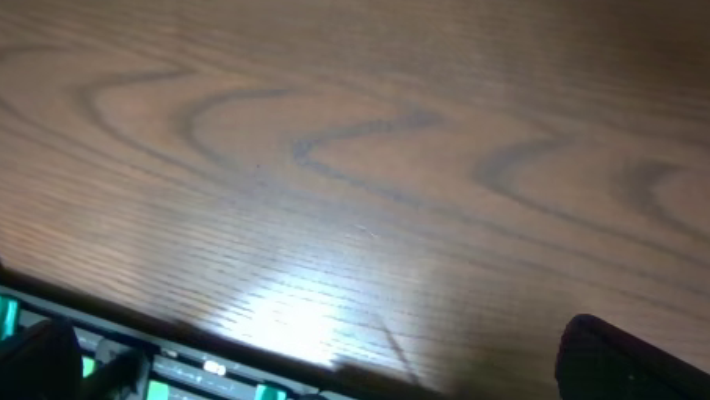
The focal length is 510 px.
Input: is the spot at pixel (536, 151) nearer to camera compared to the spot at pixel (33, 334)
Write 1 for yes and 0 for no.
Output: 0
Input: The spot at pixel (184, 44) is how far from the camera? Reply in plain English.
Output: Depth: 0.390 m.
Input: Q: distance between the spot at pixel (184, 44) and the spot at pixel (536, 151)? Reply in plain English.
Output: Roughly 0.278 m.
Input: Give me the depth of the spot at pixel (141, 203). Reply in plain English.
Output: 0.400 m.
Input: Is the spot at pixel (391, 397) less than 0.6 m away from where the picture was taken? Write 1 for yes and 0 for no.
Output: 1
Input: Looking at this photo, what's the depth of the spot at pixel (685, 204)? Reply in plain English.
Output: 0.352 m from the camera.
